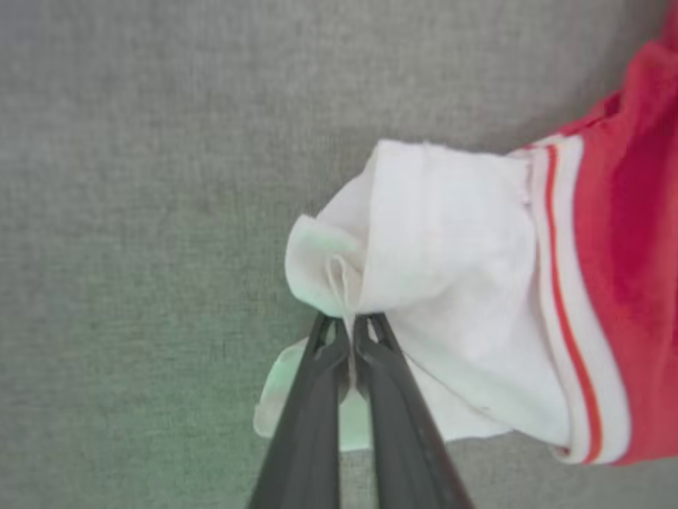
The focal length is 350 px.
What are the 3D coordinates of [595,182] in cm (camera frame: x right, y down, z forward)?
(7.5, -2.1, 9.6)

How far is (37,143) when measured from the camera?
0.314 feet

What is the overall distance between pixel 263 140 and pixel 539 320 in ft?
0.31

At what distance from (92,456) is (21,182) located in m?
0.08

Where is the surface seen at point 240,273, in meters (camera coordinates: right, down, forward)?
(-0.029, 0.006, 0.103)

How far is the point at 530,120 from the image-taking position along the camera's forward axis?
0.11 m

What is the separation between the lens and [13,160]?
0.313ft

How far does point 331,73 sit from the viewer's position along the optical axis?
0.333ft

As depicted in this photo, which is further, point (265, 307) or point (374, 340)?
point (265, 307)

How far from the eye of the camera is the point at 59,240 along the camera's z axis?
9.8 centimetres

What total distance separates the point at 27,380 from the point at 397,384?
0.355 ft

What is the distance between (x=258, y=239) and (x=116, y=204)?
4.0cm

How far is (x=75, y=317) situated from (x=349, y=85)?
0.10 meters

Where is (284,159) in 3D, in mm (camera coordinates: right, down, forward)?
(-16, -28, 102)

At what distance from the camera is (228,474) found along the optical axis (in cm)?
11.0

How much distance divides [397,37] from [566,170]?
0.06 m

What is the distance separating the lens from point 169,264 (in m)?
0.10

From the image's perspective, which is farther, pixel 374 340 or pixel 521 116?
pixel 521 116

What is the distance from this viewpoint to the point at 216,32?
0.10 meters

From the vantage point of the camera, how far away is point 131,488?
10.7 cm
